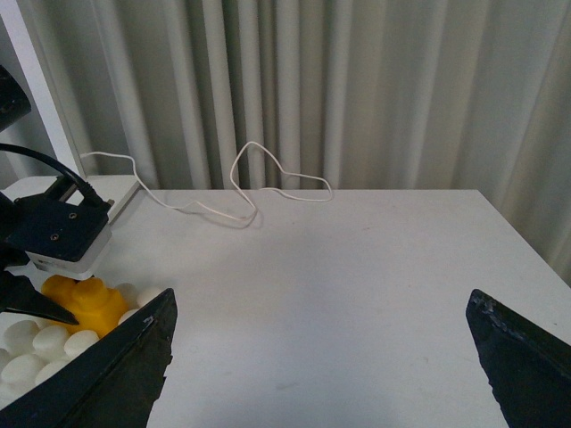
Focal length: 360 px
From the camera's point of view, is the yellow block at [85, 304] more than 20 cm away?
A) No B) Yes
B
what is distance between the yellow block at [85, 304] and the point at [211, 303]
A) 26 cm B) 18 cm C) 13 cm
C
How far apart are the point at [24, 400] and the point at [260, 127] in real space, point to point?
A) 54 cm B) 113 cm
A
How far back from the lens is the point at [260, 127]?
A) 87 cm B) 131 cm C) 197 cm D) 57 cm
D
In this image, which is closer: the point at [270, 171] or the point at [45, 376]?
A) the point at [45, 376] B) the point at [270, 171]
A
